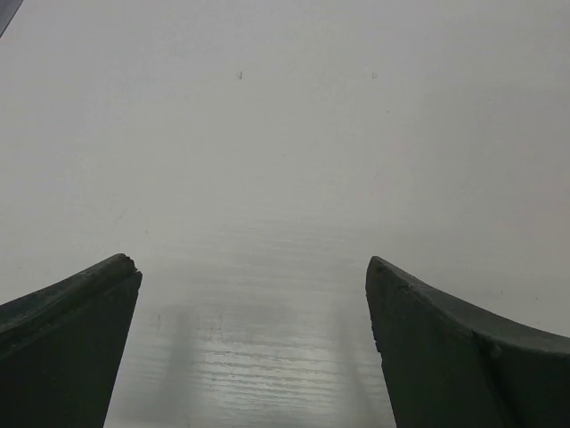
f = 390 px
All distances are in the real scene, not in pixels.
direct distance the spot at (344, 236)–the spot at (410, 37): 16.9 cm.
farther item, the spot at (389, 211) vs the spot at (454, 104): The spot at (454, 104).
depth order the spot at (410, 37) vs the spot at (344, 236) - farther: The spot at (410, 37).
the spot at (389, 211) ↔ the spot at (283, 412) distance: 11.6 cm.
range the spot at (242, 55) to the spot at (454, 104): 14.7 cm.
